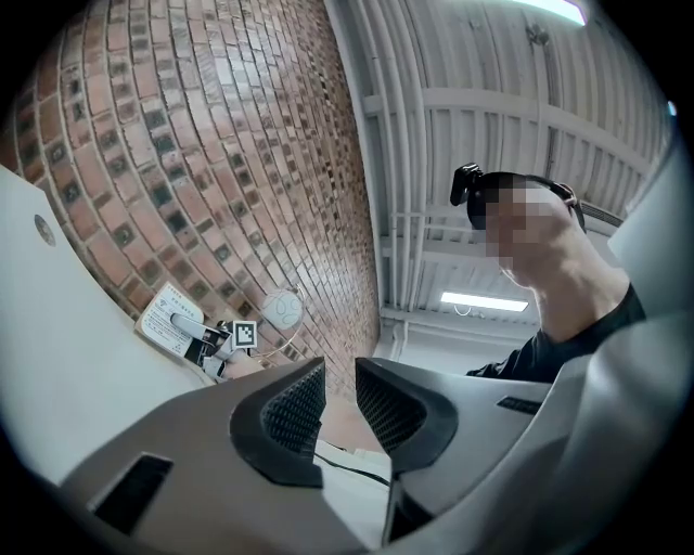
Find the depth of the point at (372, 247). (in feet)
5.7 feet

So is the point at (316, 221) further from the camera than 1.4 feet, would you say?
yes

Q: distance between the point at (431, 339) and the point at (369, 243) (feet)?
6.7 feet

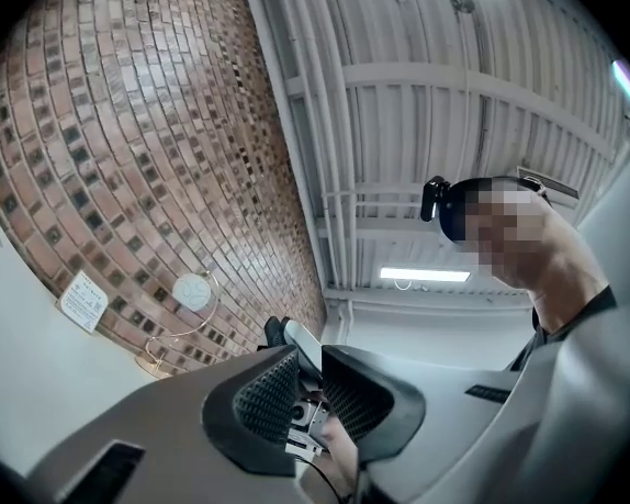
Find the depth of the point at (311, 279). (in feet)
6.5 feet

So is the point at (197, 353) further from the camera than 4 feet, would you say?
no

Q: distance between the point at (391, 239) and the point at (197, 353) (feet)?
6.4 feet

